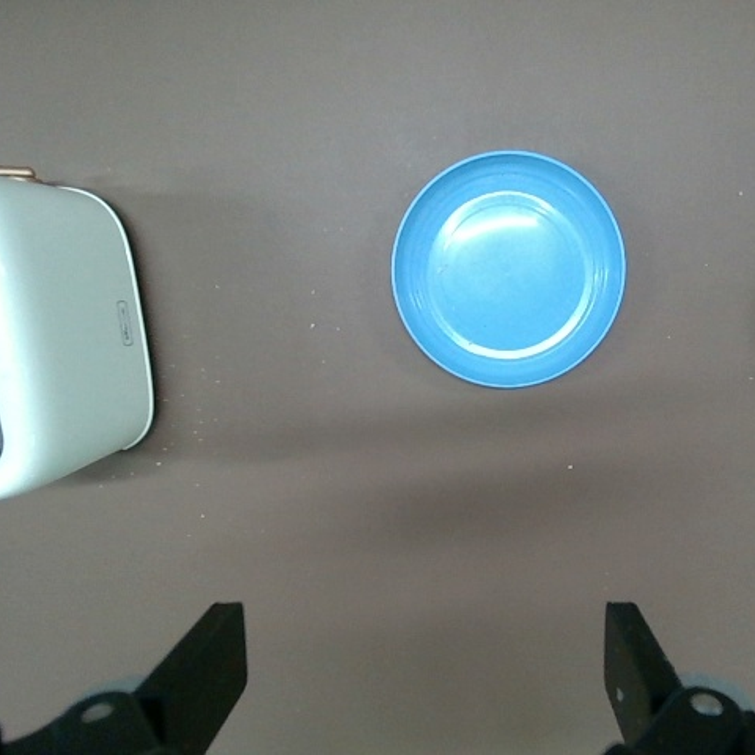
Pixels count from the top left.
**If the camera had to face the blue plate @ (x=507, y=268) squarely, which way would it rotate, left or right?**
right

**Would pulling the blue plate @ (x=507, y=268) to the right bring it closer to the centre of the photo?**
no

